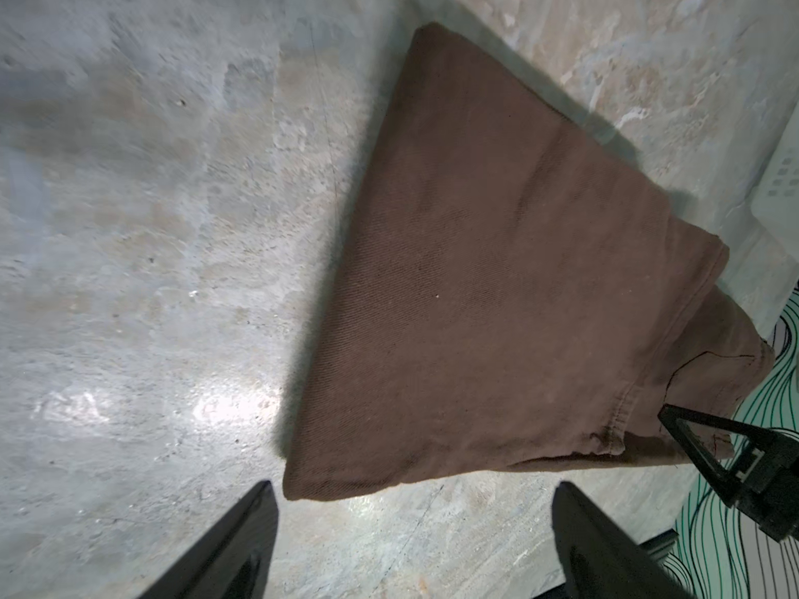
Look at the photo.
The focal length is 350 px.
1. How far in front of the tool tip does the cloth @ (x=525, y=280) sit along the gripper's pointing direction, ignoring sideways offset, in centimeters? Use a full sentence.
The remaining forward travel before the fingers are even with the cloth @ (x=525, y=280) is 14.0 centimeters.
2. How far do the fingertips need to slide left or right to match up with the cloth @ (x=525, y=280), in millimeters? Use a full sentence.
Laterally, the cloth @ (x=525, y=280) lies away from the gripper tips by 74 millimeters right.
